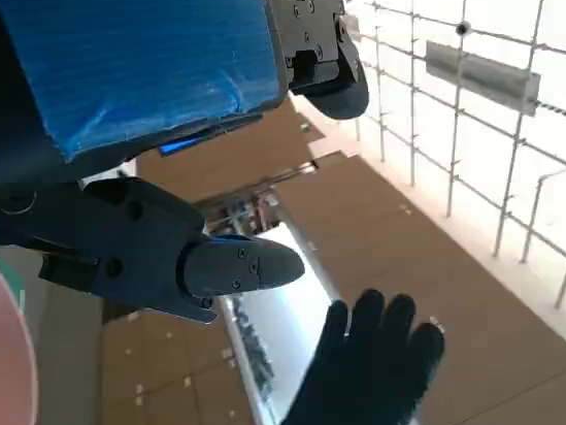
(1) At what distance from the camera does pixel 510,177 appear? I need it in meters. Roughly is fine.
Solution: 3.20 meters
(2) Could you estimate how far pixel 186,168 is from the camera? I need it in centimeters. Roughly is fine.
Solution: 343 centimeters
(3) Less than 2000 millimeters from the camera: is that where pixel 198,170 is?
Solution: no
